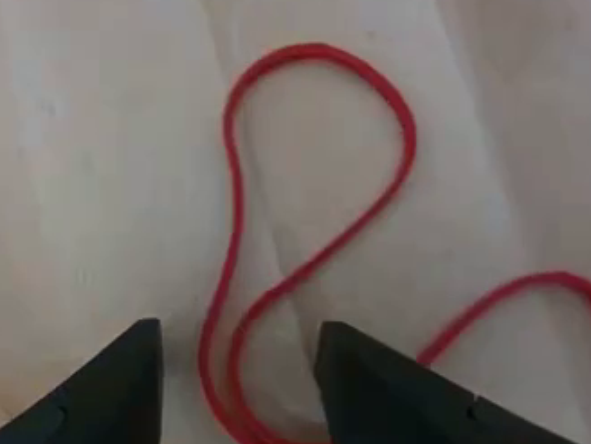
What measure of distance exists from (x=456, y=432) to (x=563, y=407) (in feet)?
0.166

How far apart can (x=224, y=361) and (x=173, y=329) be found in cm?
1.1

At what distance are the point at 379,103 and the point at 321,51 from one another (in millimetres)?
14

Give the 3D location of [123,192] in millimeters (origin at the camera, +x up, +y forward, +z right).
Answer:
(5, 103, -31)

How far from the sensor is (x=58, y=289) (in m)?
0.099

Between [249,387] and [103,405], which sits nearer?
[103,405]

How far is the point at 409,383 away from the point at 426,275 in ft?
0.103

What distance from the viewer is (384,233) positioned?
0.110 m

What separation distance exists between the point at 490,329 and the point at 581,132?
4.0cm

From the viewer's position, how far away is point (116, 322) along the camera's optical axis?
0.100 meters

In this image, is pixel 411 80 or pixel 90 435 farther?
pixel 411 80

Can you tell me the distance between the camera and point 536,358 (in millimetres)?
110

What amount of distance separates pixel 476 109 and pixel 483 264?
2.9 cm

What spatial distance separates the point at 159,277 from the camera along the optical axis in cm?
10.2

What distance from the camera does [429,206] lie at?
11.2cm

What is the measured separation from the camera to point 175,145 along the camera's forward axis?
4.18 inches

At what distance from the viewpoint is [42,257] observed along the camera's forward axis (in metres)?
0.099

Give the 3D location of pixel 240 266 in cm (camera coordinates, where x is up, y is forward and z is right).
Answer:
(-0.8, 10.5, -1.0)

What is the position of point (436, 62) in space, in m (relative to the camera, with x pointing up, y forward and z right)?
(0.030, 0.116, 0.026)

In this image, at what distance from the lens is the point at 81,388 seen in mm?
72

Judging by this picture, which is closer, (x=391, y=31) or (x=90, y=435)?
(x=90, y=435)
